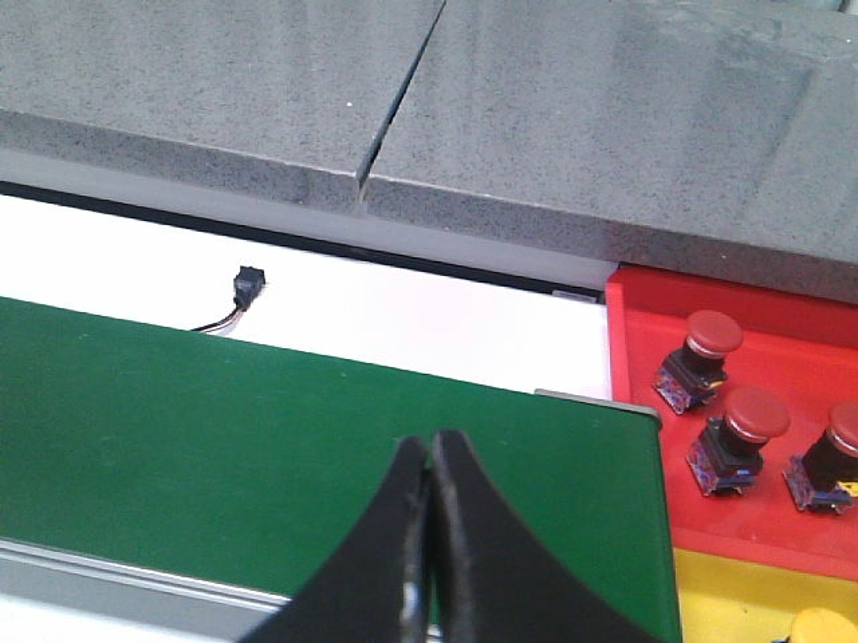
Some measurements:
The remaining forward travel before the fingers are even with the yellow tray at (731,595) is 21 centimetres.
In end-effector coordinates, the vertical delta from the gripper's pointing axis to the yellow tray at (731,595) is 23 centimetres down.
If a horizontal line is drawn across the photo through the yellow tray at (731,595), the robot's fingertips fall above it.
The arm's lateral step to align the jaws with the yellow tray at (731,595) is 18 centimetres to the right.
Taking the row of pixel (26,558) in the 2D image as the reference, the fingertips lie above it.
